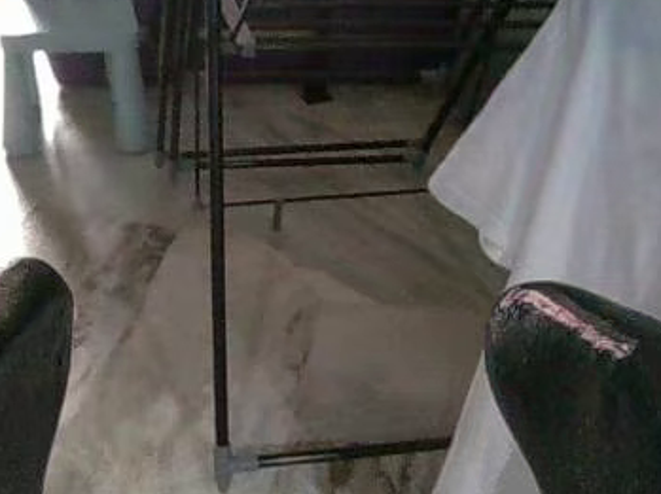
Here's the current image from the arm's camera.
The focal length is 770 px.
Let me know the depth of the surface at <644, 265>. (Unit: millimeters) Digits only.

588

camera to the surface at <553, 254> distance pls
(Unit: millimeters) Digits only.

598

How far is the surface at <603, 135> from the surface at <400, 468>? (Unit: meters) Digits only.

0.598

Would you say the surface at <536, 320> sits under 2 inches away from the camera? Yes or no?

No.

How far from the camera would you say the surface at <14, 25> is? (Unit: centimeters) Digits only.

140.7

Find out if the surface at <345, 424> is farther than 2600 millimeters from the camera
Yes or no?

No.

